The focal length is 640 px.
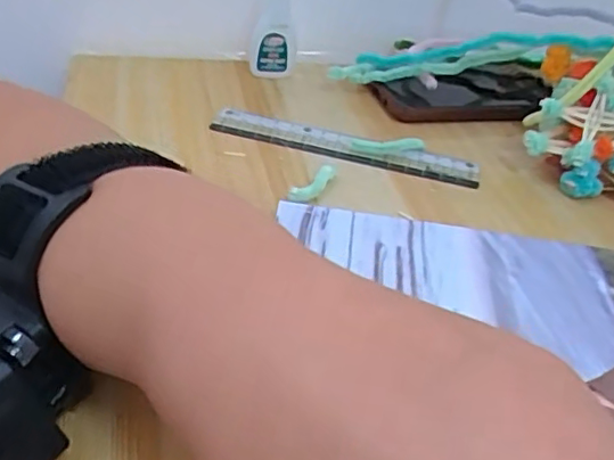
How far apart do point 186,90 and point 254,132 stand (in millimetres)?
76

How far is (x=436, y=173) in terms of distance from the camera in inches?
14.52

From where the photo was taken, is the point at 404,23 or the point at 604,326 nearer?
the point at 604,326

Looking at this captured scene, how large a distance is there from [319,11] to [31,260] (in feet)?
1.04

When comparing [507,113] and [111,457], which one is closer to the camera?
[111,457]

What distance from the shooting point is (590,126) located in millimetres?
364

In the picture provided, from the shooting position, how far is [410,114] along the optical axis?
16.32 inches

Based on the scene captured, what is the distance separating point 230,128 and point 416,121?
0.407 feet

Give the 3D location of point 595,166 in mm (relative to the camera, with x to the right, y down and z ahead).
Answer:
(162, -36, 359)

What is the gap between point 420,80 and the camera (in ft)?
1.41

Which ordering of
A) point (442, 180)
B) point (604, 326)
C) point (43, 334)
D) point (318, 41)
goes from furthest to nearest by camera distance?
point (318, 41) → point (442, 180) → point (604, 326) → point (43, 334)

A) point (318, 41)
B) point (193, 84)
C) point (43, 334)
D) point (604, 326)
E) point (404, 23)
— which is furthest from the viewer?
point (404, 23)

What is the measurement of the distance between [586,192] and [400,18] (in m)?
0.26

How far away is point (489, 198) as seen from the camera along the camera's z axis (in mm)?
365

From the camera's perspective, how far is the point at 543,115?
37.7 centimetres

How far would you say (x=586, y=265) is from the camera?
301 mm

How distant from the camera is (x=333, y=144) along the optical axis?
38.0 centimetres

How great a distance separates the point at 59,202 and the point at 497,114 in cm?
32.9

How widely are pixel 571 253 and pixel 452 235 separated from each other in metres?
0.06

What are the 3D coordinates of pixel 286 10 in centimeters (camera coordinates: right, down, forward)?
(-1.4, -15.3, 44.6)

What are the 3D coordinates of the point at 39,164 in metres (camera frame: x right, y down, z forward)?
(-0.081, -0.020, 0.193)

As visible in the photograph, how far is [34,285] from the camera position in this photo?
0.18 m
